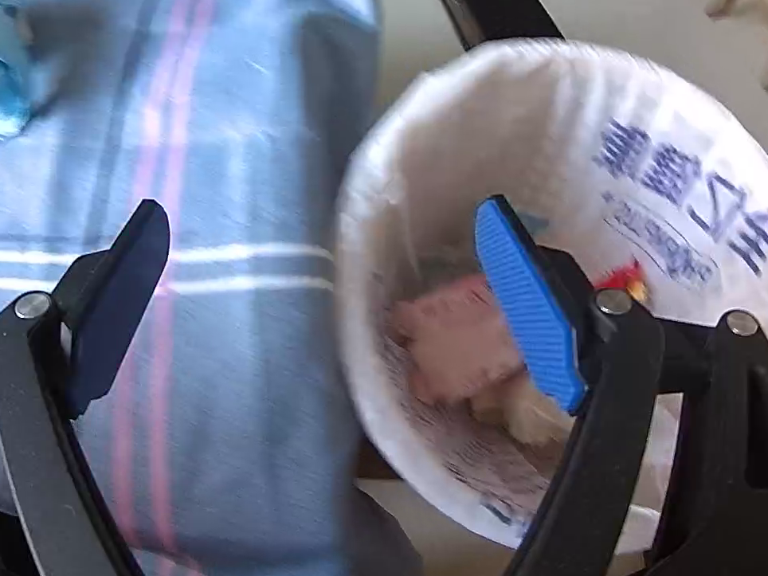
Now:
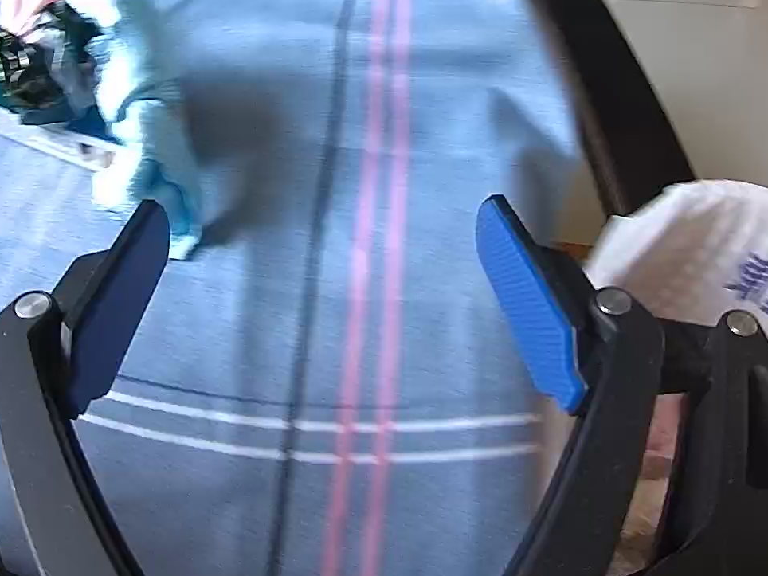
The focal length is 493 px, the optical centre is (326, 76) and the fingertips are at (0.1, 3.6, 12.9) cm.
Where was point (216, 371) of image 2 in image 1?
[33, 217]
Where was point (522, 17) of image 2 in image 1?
out of view
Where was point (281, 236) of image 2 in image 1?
[92, 103]
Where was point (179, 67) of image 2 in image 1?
out of view
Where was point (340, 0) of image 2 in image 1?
out of view
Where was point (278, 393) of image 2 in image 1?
[79, 231]
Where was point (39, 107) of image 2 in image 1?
out of view
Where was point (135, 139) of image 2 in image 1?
out of view
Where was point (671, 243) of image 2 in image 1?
[504, 111]
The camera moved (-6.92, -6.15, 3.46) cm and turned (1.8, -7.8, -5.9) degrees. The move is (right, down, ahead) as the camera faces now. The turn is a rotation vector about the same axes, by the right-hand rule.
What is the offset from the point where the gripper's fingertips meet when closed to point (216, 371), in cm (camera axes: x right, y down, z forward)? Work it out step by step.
In image 1: (33, 217)
Lens distortion: too large to triangulate
Estimated depth ≈ 17.0 cm
Right of the camera ≈ -4.4 cm
Down from the camera ≈ 12.0 cm
From the fingertips = (right, down, depth) - fingertips = (-4.4, 12.0, 17.0) - (0.1, 3.6, 12.9) = (-4.5, 8.4, 4.1) cm
Would closing now pinch that exact spot? no
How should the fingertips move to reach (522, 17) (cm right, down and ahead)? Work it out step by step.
In image 1: out of view, so can't triangulate
Estimated depth ≈ 27.5 cm
Right of the camera ≈ 11.7 cm
Down from the camera ≈ -3.5 cm
From the fingertips = (right, down, depth) - fingertips = (11.7, -3.5, 27.5) - (0.1, 3.6, 12.9) = (11.6, -7.1, 14.6) cm
Would closing now pinch that exact spot? no
